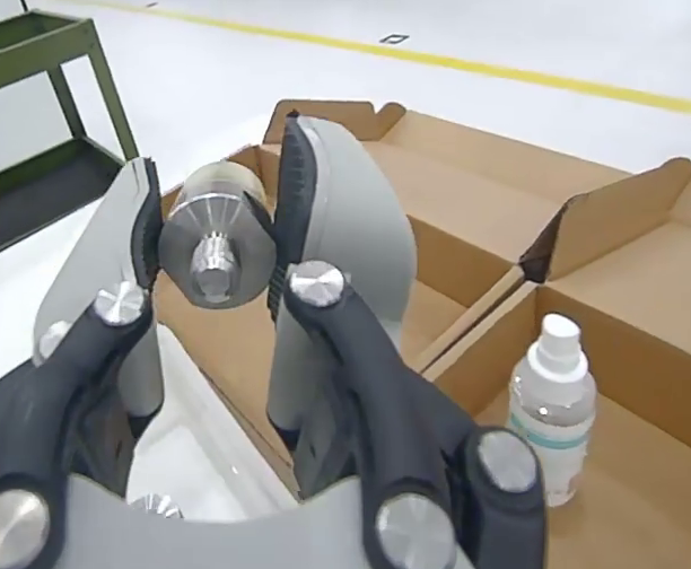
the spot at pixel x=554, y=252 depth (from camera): 39.8 centimeters
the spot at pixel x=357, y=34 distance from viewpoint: 280.0 centimeters
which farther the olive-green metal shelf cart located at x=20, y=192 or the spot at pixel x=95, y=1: the spot at pixel x=95, y=1
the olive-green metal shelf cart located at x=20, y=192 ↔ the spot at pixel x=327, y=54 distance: 192.2 centimeters
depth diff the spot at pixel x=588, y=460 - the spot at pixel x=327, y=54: -223.8 centimeters
